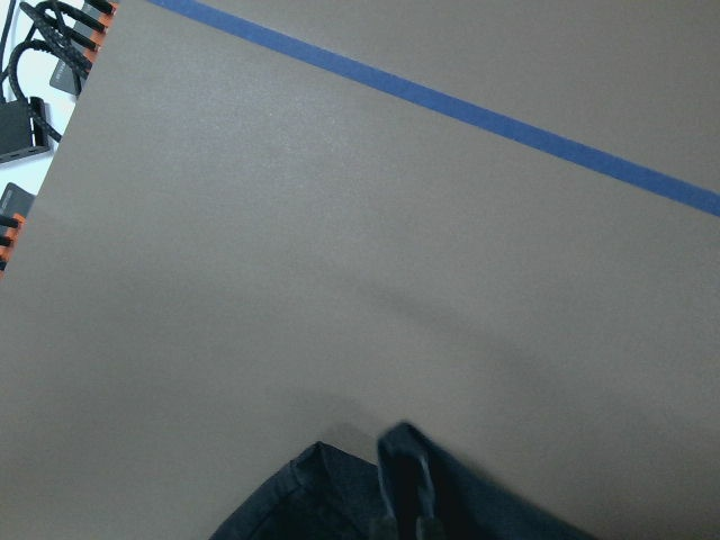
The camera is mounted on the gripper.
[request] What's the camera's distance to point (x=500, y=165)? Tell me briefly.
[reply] Maybe 25.8 cm.
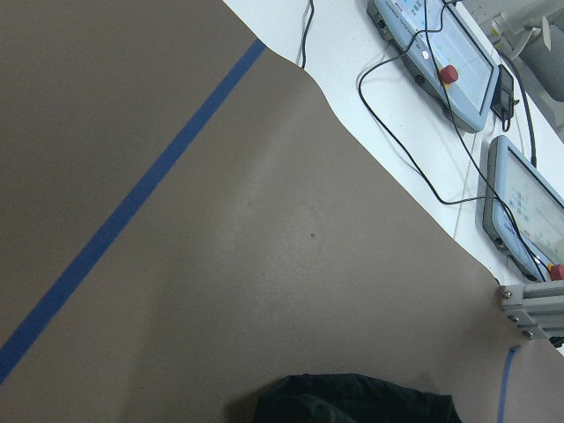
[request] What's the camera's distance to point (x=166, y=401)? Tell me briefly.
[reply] Maybe 22.8 cm.
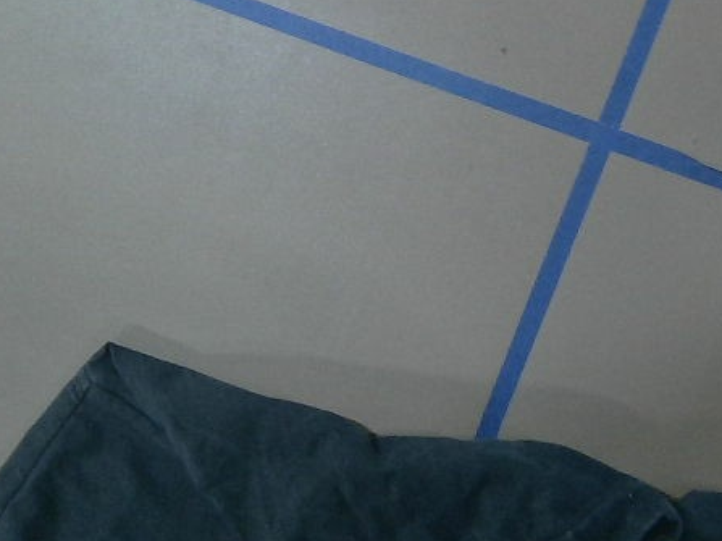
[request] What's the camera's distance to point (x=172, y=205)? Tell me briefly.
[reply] Maybe 38.3 cm.
